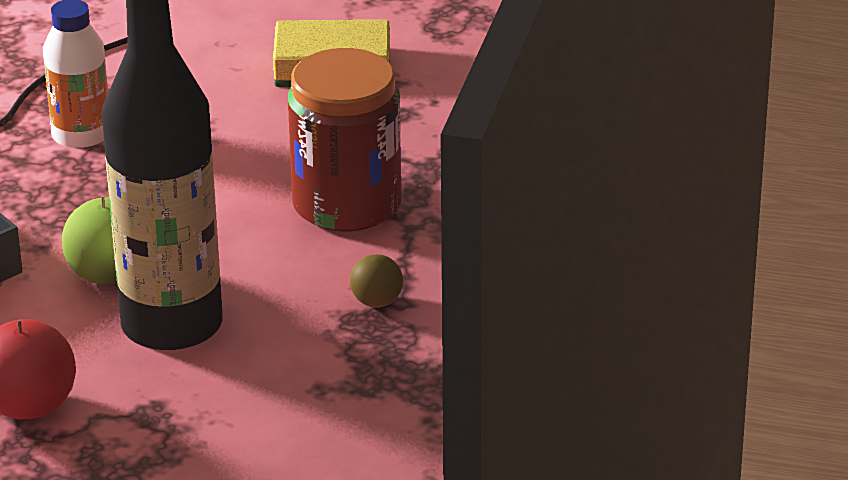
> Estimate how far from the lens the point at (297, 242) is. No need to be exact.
2.2 m.
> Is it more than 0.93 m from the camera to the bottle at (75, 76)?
Yep.
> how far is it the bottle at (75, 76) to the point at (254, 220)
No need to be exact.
0.2 m.
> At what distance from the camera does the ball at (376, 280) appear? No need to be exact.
2.1 m.
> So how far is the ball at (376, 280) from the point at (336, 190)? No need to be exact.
0.1 m.
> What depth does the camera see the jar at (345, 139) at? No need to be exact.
2.1 m.
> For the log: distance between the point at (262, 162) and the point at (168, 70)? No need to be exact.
0.3 m.
